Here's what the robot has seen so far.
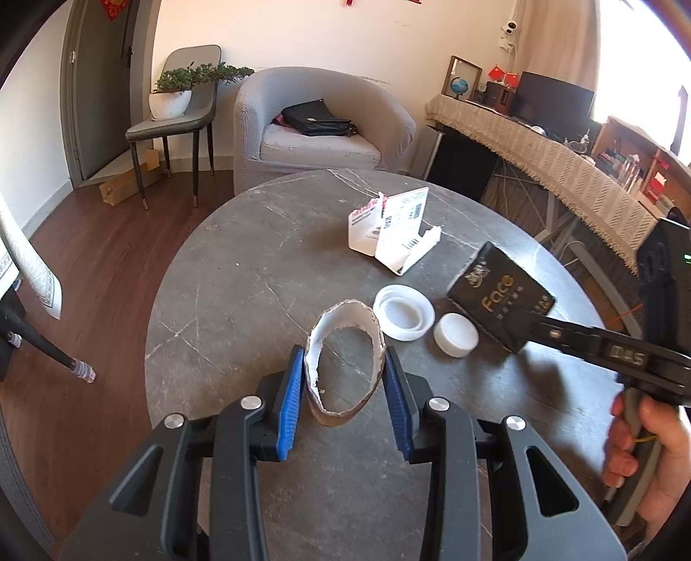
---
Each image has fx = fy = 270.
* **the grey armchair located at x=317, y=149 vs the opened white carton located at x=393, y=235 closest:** The opened white carton.
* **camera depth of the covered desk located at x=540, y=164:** 71.6 cm.
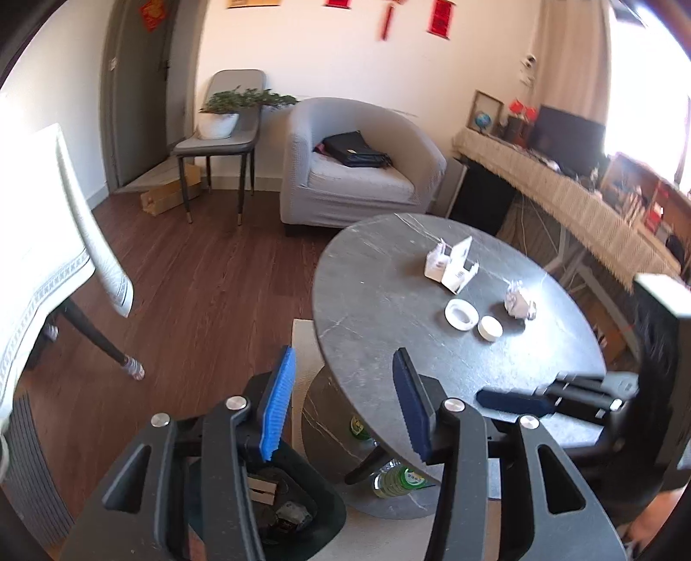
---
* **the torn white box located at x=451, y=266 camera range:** 32.6 cm.
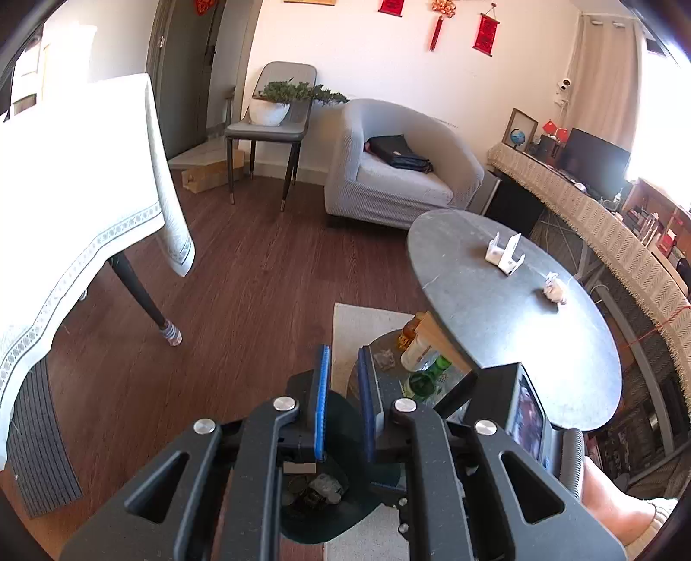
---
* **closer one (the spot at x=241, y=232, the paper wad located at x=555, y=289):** The paper wad located at x=555, y=289.
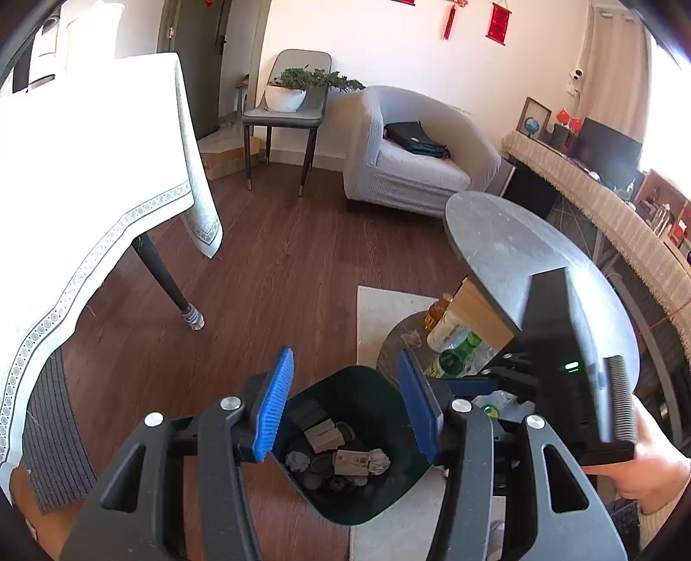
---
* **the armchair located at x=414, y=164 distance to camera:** 108.1 cm.
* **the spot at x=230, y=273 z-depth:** 91.4 cm.
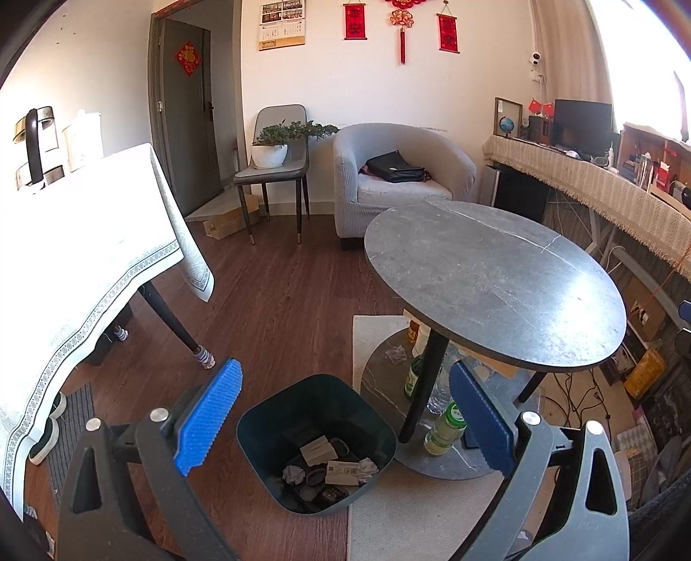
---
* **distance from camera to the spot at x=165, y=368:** 79.4 cm.
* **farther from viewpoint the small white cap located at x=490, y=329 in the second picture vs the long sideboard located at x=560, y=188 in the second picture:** The long sideboard.
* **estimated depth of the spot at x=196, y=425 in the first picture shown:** 7.0 cm.
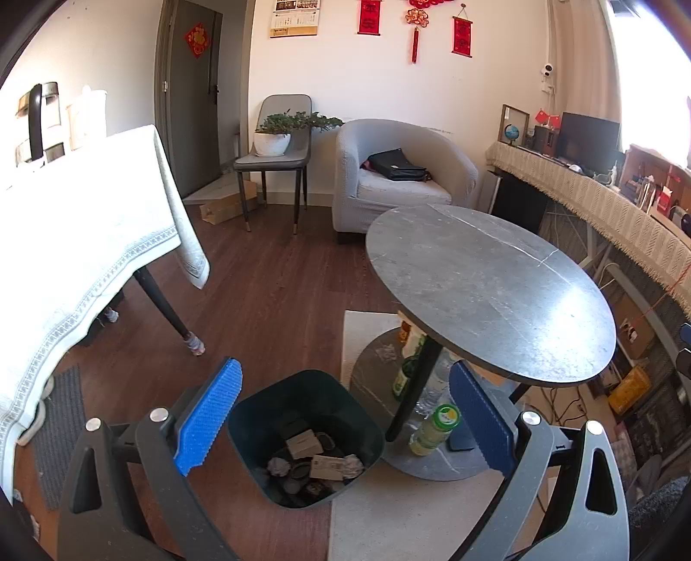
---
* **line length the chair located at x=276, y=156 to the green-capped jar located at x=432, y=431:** 151.3 cm.
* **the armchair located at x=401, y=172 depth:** 130.8 cm.
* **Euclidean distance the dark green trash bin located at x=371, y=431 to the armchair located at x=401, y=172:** 126.7 cm.
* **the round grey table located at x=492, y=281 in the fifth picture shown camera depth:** 31.2 cm.
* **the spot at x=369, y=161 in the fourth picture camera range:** 107.2 cm.
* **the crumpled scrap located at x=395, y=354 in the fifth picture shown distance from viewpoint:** 70.4 cm.
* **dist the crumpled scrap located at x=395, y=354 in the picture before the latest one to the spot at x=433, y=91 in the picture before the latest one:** 169.6 cm.
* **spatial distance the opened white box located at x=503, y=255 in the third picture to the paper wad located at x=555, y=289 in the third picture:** 11.3 cm.
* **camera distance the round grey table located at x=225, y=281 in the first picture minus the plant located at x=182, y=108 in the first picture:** -71.4 cm.
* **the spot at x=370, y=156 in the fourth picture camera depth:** 105.4 cm.
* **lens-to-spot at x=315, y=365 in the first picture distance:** 12.0 cm.
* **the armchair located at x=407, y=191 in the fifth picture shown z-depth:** 120.3 cm.
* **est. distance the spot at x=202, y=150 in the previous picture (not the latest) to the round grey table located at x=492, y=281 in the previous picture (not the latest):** 286.6 cm.
